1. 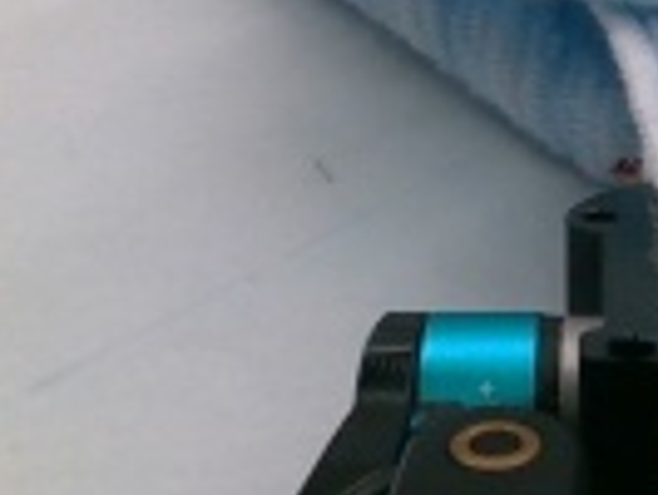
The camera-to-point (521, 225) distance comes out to 16.9 centimetres.
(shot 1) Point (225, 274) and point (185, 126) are 3.5 centimetres apart.
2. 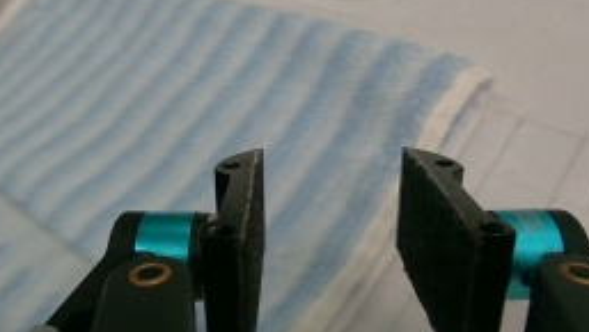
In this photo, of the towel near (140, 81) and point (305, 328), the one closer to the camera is point (305, 328).
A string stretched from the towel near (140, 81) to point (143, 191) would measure 6.5 centimetres.
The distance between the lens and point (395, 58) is 19.6 centimetres.
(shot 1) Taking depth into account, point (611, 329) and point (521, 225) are 9.0 centimetres apart.
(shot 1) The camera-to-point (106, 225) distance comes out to 18.0 centimetres.
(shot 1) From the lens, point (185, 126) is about 19.3 centimetres away.
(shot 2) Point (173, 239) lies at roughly 7.9 centimetres from the camera.
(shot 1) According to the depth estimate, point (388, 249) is 17.0 centimetres from the camera.
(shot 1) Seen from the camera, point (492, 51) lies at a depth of 17.7 centimetres.
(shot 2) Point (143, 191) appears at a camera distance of 18.9 centimetres.
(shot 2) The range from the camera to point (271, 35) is 22.4 centimetres.
